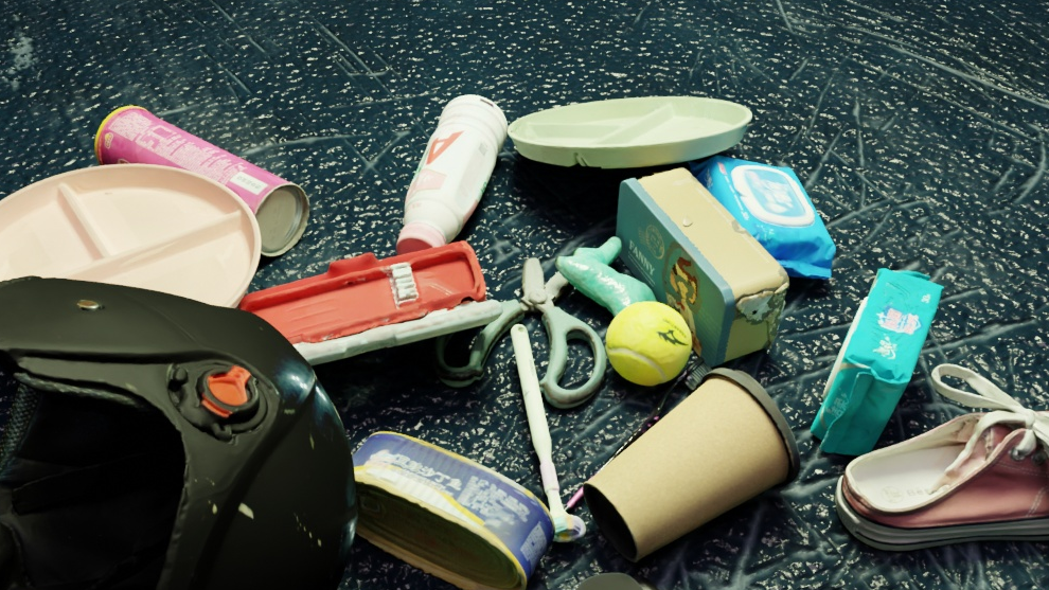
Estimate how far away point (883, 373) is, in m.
0.689
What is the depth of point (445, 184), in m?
0.862
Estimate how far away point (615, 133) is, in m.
0.910
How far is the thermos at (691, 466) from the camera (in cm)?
65.5
